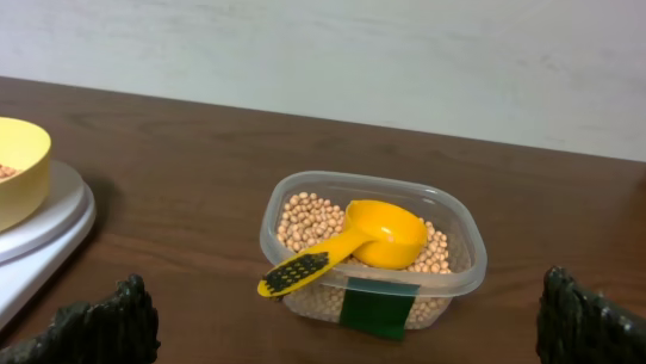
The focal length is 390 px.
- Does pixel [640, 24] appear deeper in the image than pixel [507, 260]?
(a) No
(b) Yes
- b
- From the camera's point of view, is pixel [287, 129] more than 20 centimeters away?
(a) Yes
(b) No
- a
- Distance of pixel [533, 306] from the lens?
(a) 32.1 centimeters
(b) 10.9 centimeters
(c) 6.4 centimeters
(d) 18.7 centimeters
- a
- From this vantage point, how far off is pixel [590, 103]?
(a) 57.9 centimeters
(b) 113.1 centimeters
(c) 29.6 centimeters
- a
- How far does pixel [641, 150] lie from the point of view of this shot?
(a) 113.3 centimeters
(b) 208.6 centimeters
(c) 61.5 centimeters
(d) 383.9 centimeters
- c
